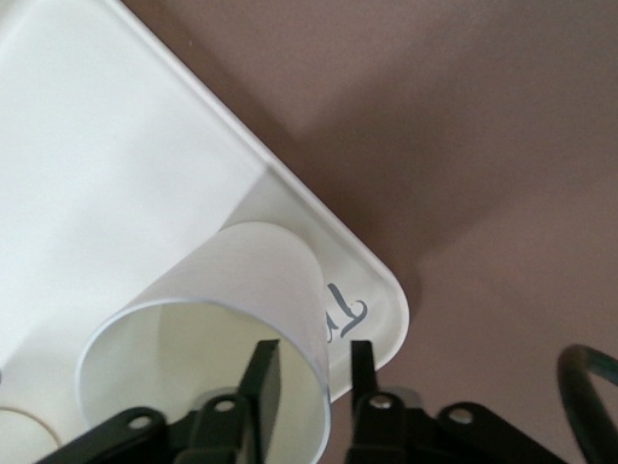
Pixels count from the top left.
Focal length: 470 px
Need the left-right offset of the cup @ (x=215, y=302) wrt the fingertips.
Approximately 2.4 centimeters left.
Homework: given the wrist camera view, must the robot's hand move up or down to point directly at the cup @ (x=215, y=302)?
It's up.
